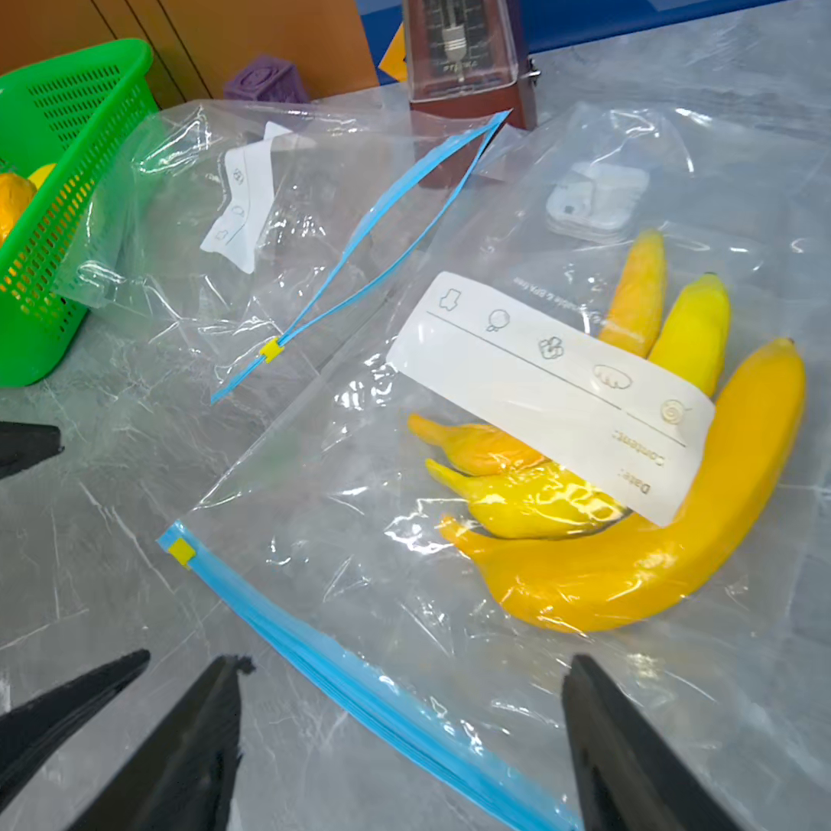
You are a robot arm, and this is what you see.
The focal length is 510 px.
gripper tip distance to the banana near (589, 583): 15 centimetres.
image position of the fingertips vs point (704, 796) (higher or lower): Higher.
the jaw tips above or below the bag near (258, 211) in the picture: Below.
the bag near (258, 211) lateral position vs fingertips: Left: 12 centimetres.
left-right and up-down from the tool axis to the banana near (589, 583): Right: 8 centimetres; down: 8 centimetres.
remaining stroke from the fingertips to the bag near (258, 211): 36 centimetres.
